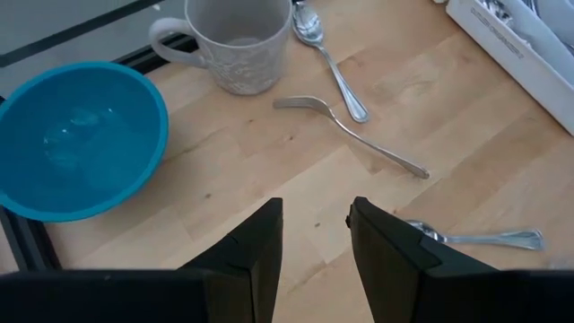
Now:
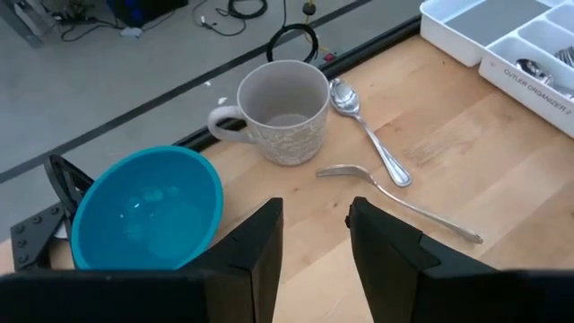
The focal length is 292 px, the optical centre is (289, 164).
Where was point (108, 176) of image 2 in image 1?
[24, 93]
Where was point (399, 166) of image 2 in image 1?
[358, 102]
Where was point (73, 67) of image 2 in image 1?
out of view
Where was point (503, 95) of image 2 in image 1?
[465, 36]
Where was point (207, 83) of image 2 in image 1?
[156, 7]
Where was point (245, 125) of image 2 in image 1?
[196, 46]
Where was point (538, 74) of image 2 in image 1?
[501, 14]
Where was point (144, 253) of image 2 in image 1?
[79, 184]
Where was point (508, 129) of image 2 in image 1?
[465, 71]
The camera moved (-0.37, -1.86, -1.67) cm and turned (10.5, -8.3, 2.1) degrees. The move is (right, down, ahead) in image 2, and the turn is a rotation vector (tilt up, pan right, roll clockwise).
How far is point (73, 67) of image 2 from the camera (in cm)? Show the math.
Same point in image 1: out of view, so can't triangulate
Depth ≈ 189.6 cm
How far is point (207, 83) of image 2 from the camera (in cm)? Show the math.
Same point in image 1: (156, 7)
Lens distortion: small
Without the rotation = (156, 7) rotated by (-10.5, 8.3, -2.1) degrees = (208, 80)
Disparity in y = 80 − 83 = -3 px, too small to triangulate
Depth ≈ 169.8 cm
